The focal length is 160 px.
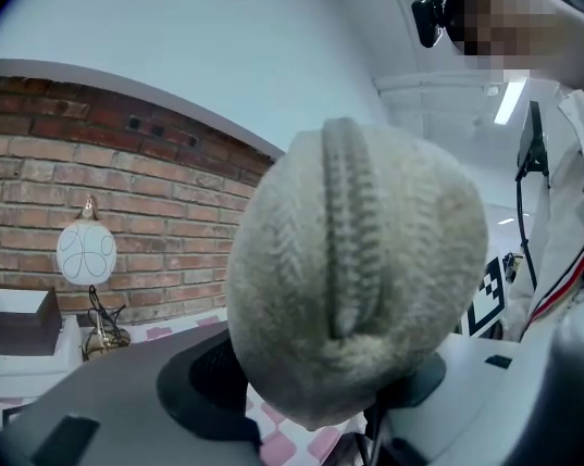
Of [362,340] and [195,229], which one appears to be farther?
[195,229]

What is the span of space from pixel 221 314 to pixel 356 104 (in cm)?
153.7

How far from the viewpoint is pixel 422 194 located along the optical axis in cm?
4.5

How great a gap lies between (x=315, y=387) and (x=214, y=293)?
2.225 feet

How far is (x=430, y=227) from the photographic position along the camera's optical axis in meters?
0.044

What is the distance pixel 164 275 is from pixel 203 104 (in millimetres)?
532

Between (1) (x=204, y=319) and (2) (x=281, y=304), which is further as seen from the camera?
(1) (x=204, y=319)

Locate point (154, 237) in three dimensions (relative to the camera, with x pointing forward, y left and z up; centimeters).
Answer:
(43.7, 43.1, -1.0)

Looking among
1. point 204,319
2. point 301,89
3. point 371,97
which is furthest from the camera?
point 371,97

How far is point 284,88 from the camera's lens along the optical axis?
0.529m

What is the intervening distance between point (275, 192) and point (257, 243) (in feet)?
0.066

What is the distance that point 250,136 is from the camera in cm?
51.2

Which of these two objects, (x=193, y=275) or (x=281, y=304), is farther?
(x=193, y=275)

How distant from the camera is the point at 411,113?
5.415ft

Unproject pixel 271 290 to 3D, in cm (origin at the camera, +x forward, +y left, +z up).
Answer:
(5.8, 0.8, -2.1)

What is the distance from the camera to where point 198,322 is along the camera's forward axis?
51.3 cm

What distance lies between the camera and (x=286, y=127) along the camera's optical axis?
58.1 cm

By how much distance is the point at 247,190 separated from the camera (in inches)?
26.42

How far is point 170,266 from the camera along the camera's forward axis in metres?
0.481

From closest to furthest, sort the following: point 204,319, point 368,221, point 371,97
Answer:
point 368,221 < point 204,319 < point 371,97

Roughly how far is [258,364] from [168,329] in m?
0.601

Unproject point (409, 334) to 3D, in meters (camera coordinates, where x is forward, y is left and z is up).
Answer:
(0.046, -0.043, -0.037)
